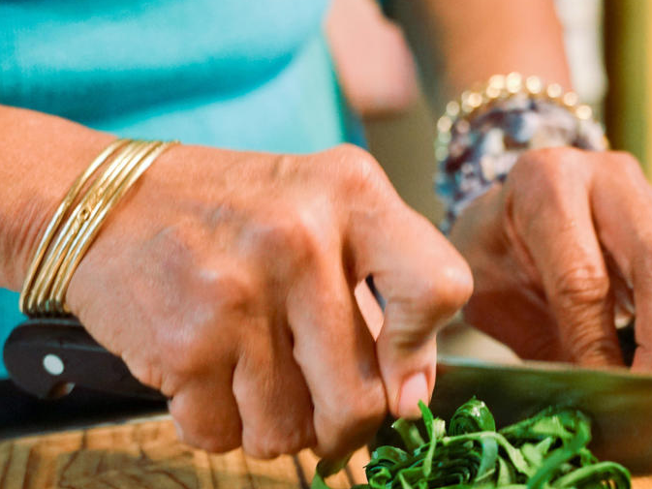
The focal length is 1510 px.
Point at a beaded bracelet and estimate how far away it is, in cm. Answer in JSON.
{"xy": [504, 135], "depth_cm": 59.3}
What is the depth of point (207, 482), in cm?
52.3
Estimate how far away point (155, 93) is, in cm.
55.8
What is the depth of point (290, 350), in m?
0.464
